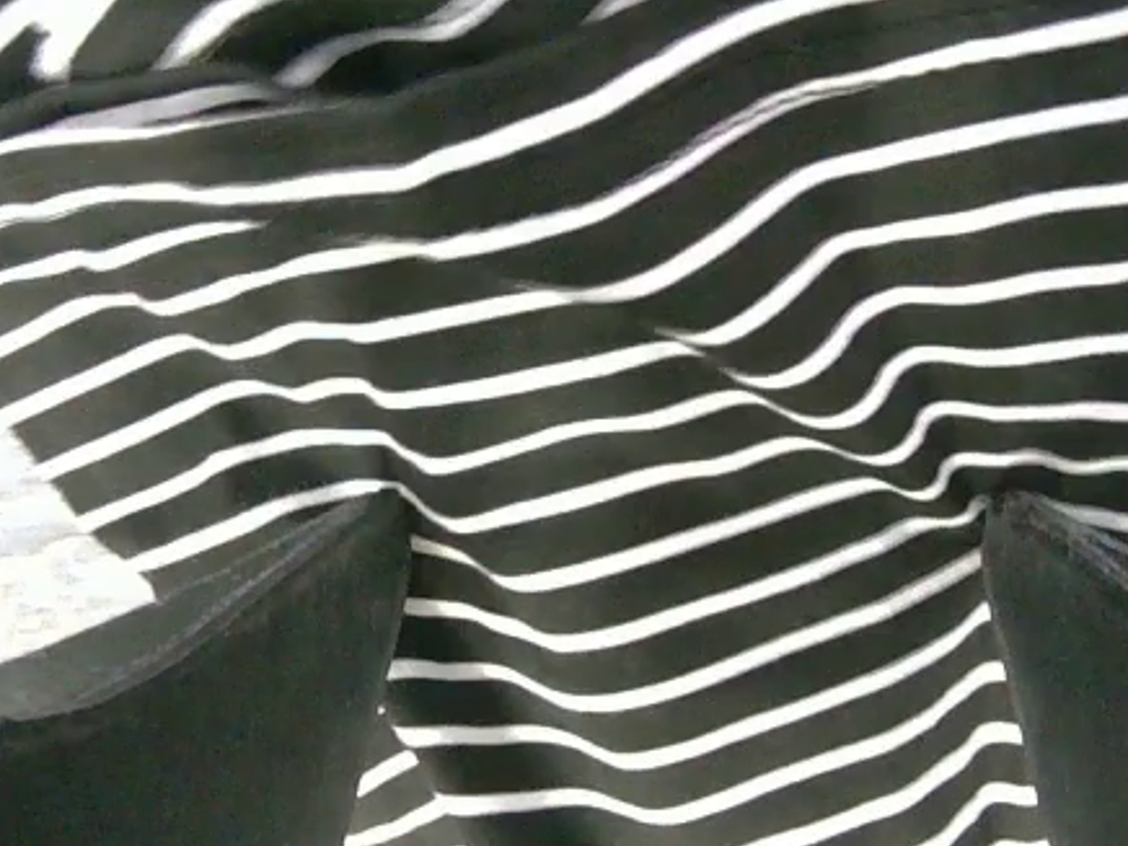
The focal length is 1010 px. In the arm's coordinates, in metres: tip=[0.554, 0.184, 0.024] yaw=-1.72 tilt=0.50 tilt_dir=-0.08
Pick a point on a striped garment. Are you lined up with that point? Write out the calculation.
Striped garment: at (785, 306)
Spot straight below the gripper: (693, 526)
Offset right in the picture ~ 0.012 m
Offset up in the picture ~ 0.037 m
Picture right, in the arm's axes = (cos(yaw), sin(yaw)) = (cos(-1.72), sin(-1.72)) = (-0.149, -0.989)
Picture up, in the arm's axes = (-sin(yaw), cos(yaw)) = (0.989, -0.149)
Move = offset right * picture right + offset up * picture up = 0.012 * (-0.149, -0.989) + 0.037 * (0.989, -0.149) = (0.035, -0.017) m
New position = tip + move = (0.554, 0.184) + (0.035, -0.017) = (0.589, 0.167) m
Distance to move = sqrt(0.035**2 + (-0.017)**2) = 0.039 m
Lined up (within 0.02 m)? 0.039 >= 0.02, so no
